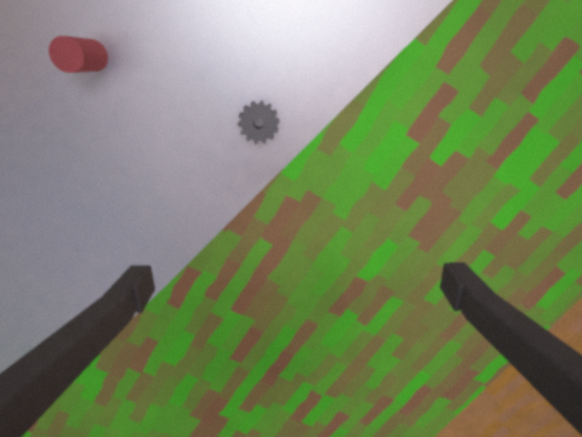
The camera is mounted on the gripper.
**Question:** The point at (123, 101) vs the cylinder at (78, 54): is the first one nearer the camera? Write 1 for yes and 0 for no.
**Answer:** 0

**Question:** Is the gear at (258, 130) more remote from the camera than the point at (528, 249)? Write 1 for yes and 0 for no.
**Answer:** 0

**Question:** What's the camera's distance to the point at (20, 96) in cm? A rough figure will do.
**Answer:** 28

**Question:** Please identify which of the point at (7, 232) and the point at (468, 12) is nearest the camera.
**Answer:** point at (468, 12)

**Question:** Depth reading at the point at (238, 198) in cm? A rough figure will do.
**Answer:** 31

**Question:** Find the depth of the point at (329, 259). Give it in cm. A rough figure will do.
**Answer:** 34

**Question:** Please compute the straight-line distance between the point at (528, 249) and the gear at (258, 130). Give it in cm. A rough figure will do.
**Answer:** 26

